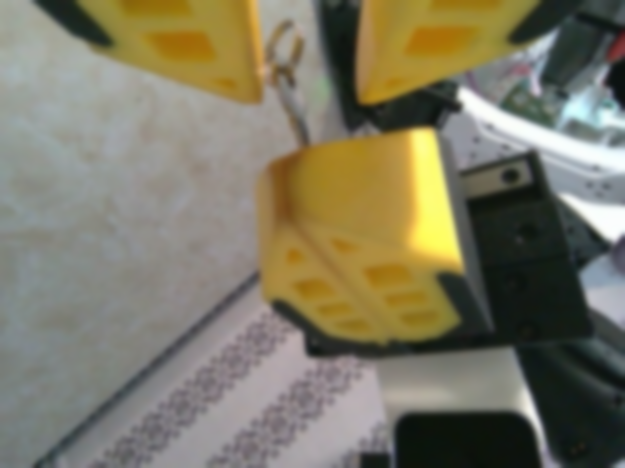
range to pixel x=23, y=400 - 19 inches
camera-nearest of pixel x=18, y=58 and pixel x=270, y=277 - pixel x=270, y=277
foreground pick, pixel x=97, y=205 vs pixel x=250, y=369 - pixel x=97, y=205
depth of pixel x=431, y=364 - 5 inches
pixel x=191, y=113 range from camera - 15 inches
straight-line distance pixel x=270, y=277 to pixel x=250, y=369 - 25 inches
